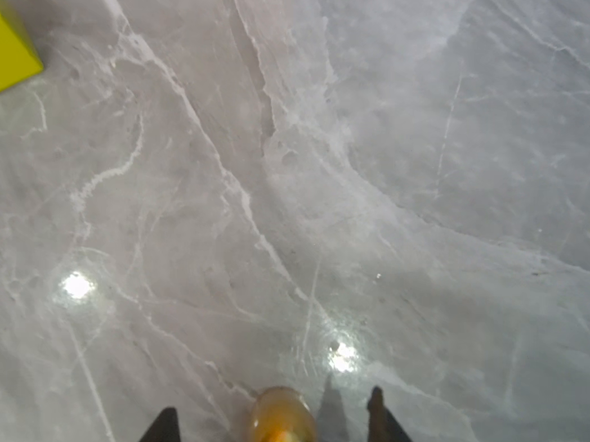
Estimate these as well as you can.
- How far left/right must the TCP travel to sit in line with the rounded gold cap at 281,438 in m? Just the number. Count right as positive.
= +0.001
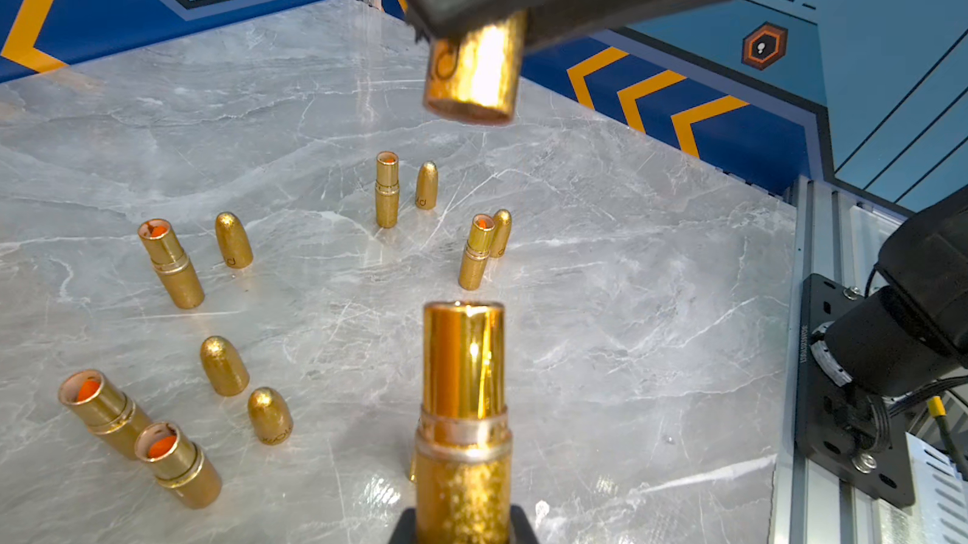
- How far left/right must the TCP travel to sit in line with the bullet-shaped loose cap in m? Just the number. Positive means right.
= -0.158
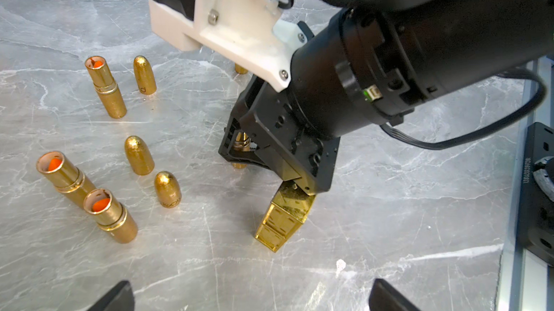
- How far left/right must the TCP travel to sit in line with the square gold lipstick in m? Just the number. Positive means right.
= +0.019
